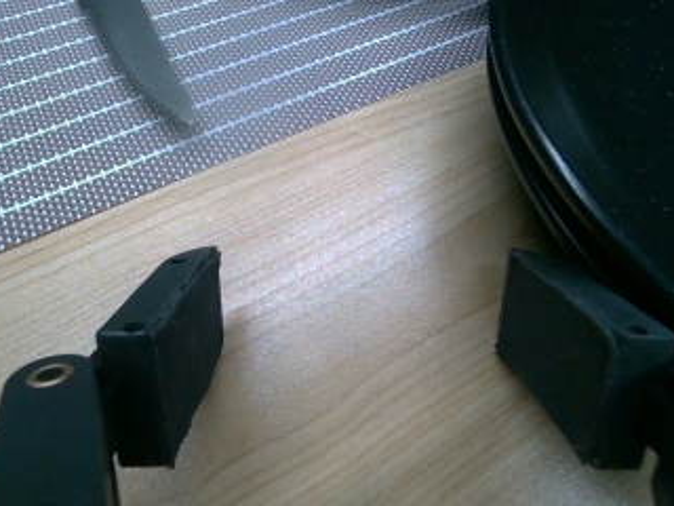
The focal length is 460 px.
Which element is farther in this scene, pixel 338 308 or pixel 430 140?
pixel 430 140

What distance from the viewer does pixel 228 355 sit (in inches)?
4.04

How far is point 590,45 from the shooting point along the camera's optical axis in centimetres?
12.8

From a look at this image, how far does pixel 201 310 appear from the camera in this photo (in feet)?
0.27

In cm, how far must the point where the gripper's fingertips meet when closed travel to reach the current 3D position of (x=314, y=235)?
1.8

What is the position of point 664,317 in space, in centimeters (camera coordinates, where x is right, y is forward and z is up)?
(5.0, 7.1, -1.0)

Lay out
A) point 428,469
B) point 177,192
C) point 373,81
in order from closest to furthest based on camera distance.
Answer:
point 428,469, point 177,192, point 373,81

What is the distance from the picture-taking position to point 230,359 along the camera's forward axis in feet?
0.34

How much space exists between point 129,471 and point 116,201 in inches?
2.74

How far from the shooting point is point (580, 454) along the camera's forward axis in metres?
0.07

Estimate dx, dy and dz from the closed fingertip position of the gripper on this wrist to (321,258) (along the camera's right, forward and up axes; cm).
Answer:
(-1.0, 0.3, 0.6)

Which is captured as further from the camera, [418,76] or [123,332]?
[418,76]

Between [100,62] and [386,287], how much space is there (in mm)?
122

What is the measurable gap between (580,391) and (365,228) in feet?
0.21

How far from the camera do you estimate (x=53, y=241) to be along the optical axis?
114 mm

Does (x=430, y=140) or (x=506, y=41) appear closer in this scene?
(x=506, y=41)

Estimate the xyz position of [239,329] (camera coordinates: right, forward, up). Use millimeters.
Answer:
(-23, 105, -18)

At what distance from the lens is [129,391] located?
0.215 ft

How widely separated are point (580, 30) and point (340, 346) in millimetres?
110

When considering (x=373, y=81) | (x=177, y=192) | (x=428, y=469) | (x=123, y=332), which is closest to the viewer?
(x=123, y=332)

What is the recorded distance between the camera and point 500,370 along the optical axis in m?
0.10

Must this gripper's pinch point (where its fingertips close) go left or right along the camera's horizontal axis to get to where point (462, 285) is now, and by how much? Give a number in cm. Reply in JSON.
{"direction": "right", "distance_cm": 2.5}

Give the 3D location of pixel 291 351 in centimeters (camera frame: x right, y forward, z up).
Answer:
(-1.0, 10.4, -2.2)

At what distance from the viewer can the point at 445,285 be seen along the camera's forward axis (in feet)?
0.38

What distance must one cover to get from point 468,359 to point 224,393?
5.5 cm

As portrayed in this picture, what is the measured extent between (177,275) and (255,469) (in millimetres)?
43

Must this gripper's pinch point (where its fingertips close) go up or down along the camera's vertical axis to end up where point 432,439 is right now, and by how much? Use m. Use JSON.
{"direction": "down", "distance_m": 0.032}
